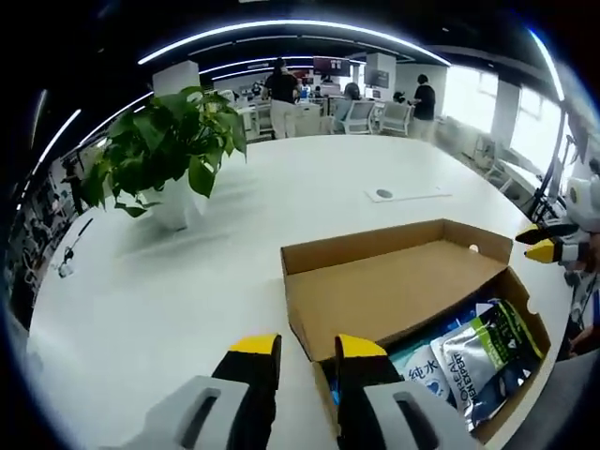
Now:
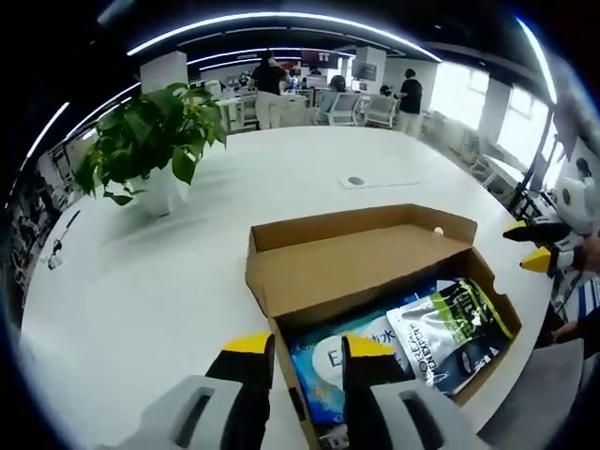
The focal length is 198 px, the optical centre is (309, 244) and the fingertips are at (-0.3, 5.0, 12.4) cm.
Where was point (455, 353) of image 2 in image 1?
[493, 379]
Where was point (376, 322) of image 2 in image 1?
[419, 351]
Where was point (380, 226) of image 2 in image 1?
[414, 244]
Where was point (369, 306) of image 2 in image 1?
[414, 336]
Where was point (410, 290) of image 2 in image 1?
[452, 316]
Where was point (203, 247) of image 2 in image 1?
[225, 267]
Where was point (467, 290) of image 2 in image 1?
[503, 312]
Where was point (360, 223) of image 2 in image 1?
[395, 242]
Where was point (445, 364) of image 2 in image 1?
[483, 391]
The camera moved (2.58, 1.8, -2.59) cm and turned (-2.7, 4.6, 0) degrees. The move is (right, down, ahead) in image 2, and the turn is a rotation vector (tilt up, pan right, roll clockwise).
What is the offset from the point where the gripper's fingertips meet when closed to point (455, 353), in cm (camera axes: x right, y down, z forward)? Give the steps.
Same point in image 1: (493, 379)
Lens distortion: too large to triangulate
Estimated depth ~ 14.2 cm
Right of the camera ~ 15.4 cm
Down from the camera ~ 11.6 cm
Offset = (right, down, depth) - fingertips = (15.4, 11.6, 14.2) - (-0.3, 5.0, 12.4) = (15.7, 6.6, 1.8) cm
Between the fingers? no
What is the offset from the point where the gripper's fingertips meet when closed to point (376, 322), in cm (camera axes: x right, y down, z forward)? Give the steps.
Same point in image 1: (419, 351)
Lens distortion: too large to triangulate
Estimated depth ~ 19.7 cm
Right of the camera ~ 7.4 cm
Down from the camera ~ 8.5 cm
Offset = (right, down, depth) - fingertips = (7.4, 8.5, 19.7) - (-0.3, 5.0, 12.4) = (7.7, 3.5, 7.3) cm
Between the fingers? no
